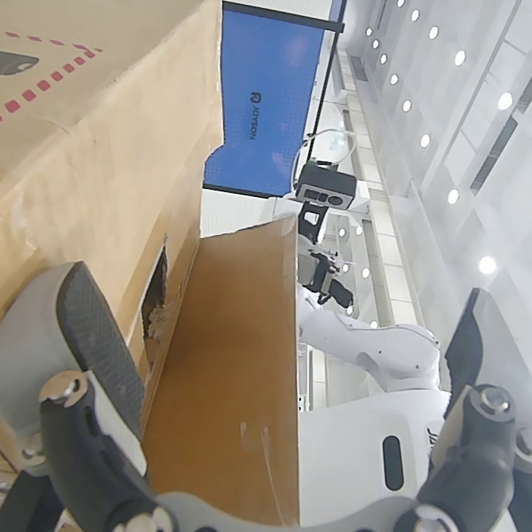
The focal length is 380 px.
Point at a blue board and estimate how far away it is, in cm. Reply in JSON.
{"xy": [269, 58], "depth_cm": 280.2}
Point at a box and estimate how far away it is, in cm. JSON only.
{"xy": [5, 116], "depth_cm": 9.5}
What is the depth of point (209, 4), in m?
0.230
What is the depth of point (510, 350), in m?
0.093
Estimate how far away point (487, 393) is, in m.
0.082
